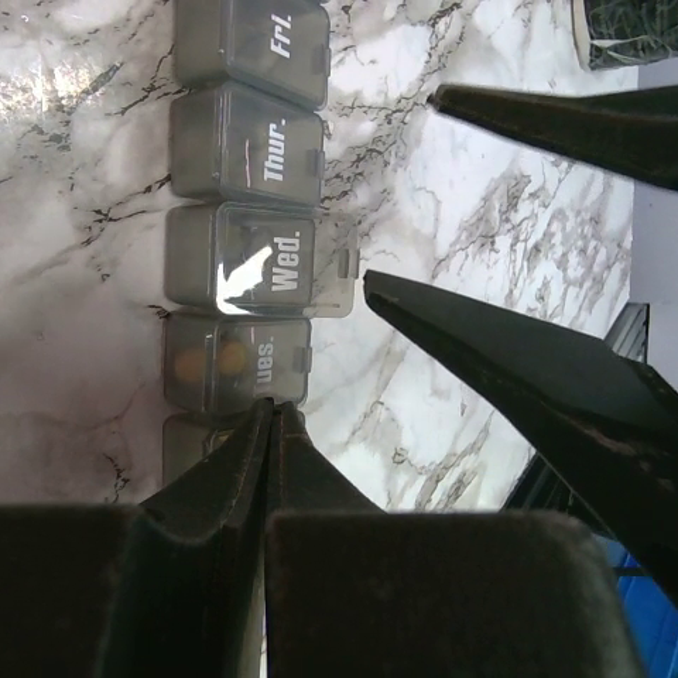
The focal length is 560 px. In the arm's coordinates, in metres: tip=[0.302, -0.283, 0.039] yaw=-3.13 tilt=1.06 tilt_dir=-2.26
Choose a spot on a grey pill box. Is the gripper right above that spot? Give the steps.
Grey pill box: at (267, 45)
Going straight down, the gripper lands at: (271, 415)
Gap right in the image ≈ 0.000 m
Gap up in the image ≈ 0.093 m
Image right, in the arm's axes = (cos(yaw), sin(yaw)) = (cos(-3.13), sin(-3.13)) = (-1.000, -0.012)
Image up, in the arm's axes = (-sin(yaw), cos(yaw)) = (0.012, -1.000)
Move = gap right × image right + gap up × image up = 0.000 × (-1.000, -0.012) + 0.093 × (0.012, -1.000) = (0.001, -0.093) m
Goal = tip + move = (0.302, -0.283) + (0.001, -0.093) = (0.303, -0.376) m
Distance to move = √(0.001² + (-0.093)²) = 0.093 m
Lined up (within 0.02 m)? 0.093 ≥ 0.02, so no
